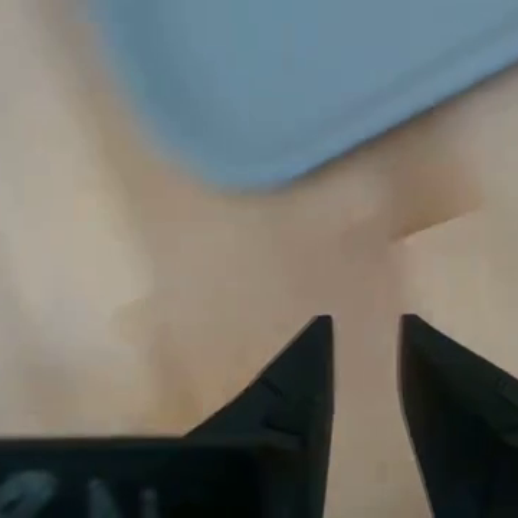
the large grey rectangular plastic tray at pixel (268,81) vertical displacement from TCP boresight, wrist camera: up by 5.8 centimeters
approach-axis distance from the gripper tips to the large grey rectangular plastic tray: 15.3 centimeters
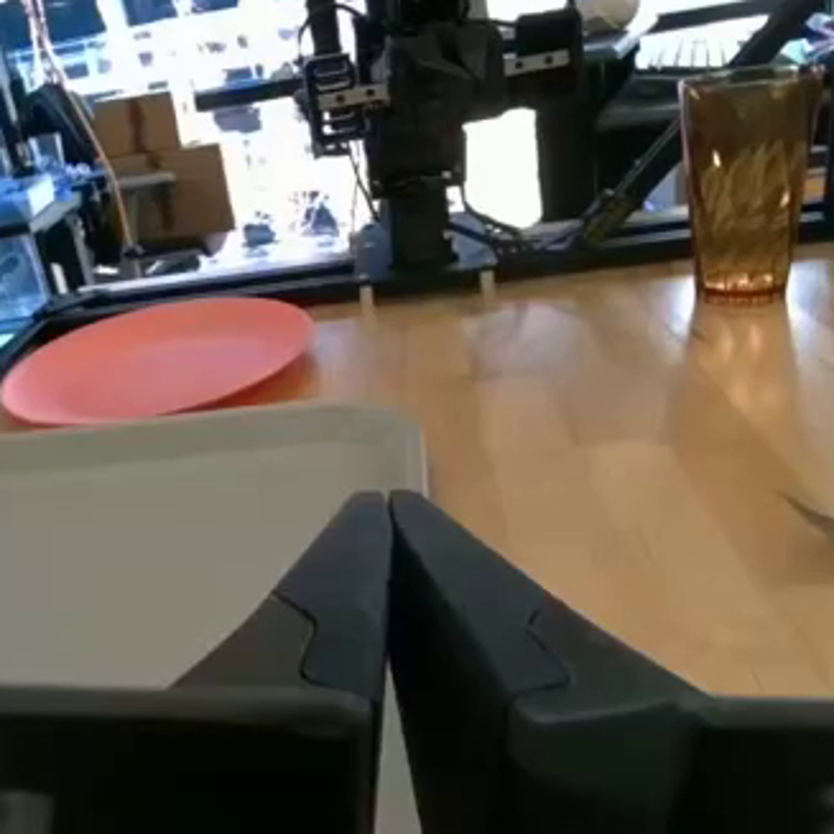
the large grey rectangular plastic tray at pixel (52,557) vertical displacement from TCP boresight, wrist camera: down by 18.2 centimeters
approach-axis distance from the gripper tips to the large grey rectangular plastic tray: 28.4 centimeters
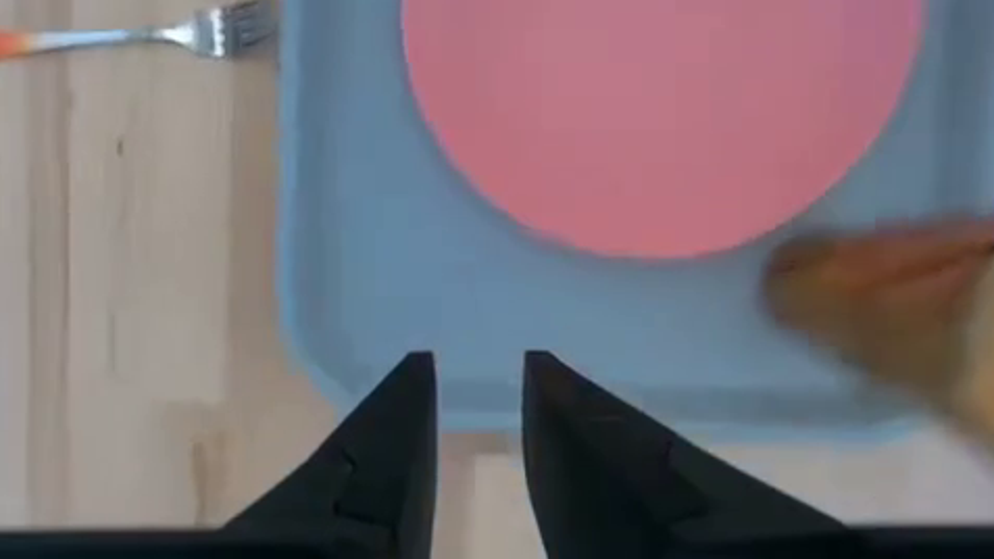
the fork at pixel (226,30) vertical displacement from TCP boresight, wrist camera: up by 5.1 centimeters
approach-axis distance from the gripper tips to the fork: 28.8 centimeters
